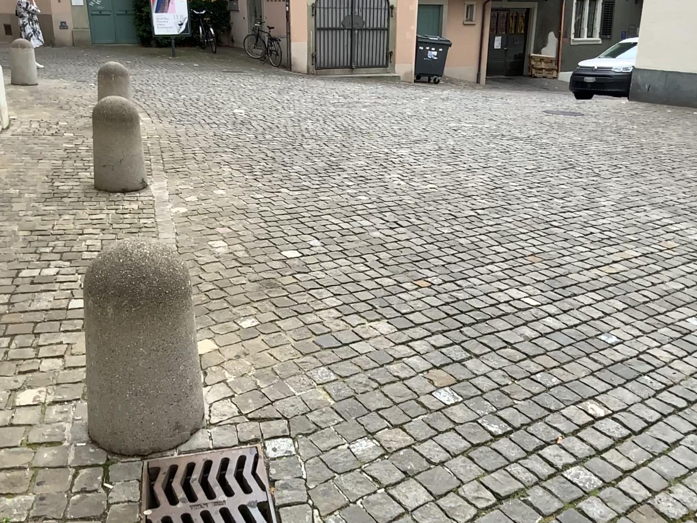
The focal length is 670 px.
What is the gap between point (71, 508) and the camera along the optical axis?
77.9 inches

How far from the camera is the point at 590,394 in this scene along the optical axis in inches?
110

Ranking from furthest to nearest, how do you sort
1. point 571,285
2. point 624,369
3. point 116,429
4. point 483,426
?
point 571,285
point 624,369
point 483,426
point 116,429

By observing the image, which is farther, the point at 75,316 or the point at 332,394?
the point at 75,316

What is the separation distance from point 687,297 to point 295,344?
2426 mm

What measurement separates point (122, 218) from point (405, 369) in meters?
2.47

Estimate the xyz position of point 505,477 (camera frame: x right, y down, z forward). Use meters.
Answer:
(0.53, 0.72, 2.26)

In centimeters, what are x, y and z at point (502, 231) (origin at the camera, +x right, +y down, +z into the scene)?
(112, -22, 485)

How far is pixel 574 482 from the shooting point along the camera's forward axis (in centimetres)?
227

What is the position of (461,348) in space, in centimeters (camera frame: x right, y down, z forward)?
(52, 40, 308)

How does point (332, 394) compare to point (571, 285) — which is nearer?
point (332, 394)

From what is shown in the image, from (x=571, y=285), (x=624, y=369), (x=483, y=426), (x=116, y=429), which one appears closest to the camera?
(x=116, y=429)

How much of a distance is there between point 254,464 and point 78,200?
3208 millimetres

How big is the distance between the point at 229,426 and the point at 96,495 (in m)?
0.51

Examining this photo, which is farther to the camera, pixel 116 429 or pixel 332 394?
pixel 332 394

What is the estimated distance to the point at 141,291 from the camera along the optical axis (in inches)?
82.8

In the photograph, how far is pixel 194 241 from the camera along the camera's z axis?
13.6ft

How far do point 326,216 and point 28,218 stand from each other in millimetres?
2010

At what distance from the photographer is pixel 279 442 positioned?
234 centimetres

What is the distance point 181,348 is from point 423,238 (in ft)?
8.53

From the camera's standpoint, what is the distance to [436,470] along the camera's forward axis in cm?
225

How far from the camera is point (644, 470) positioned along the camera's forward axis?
7.79 ft

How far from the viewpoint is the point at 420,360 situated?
9.64 feet
